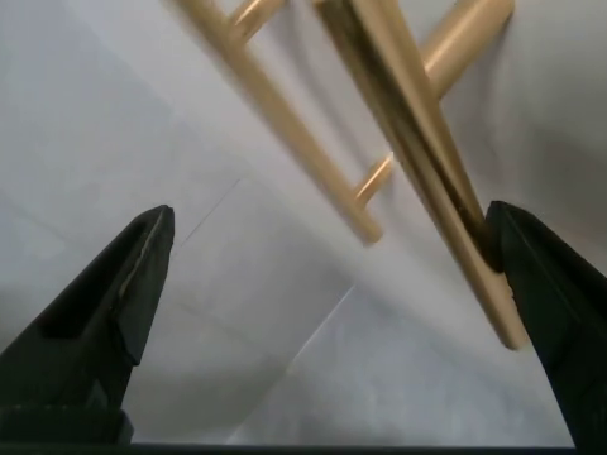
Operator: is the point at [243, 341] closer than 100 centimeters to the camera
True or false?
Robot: true
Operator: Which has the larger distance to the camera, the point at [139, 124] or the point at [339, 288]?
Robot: Farther: the point at [339, 288]
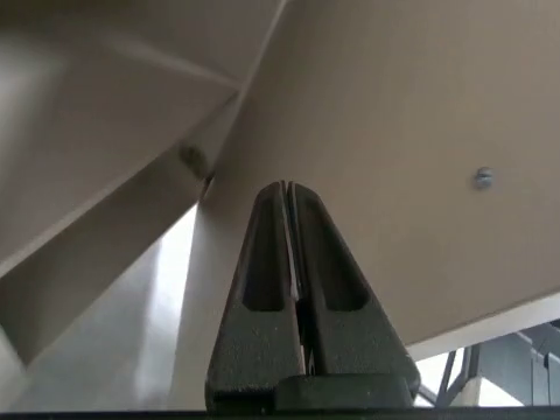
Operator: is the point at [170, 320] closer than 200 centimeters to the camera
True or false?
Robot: true
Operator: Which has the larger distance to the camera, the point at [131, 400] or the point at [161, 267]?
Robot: Farther: the point at [161, 267]
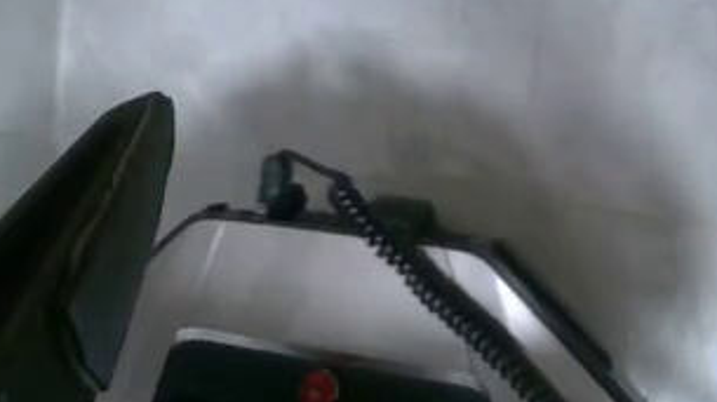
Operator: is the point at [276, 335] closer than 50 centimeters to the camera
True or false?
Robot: false
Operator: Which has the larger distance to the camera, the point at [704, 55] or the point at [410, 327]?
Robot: Farther: the point at [704, 55]
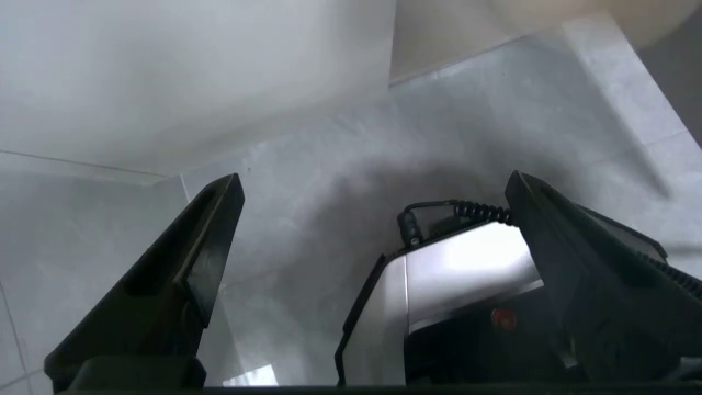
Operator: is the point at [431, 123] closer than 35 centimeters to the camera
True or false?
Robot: false
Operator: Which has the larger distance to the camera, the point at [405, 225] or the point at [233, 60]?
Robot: Farther: the point at [405, 225]
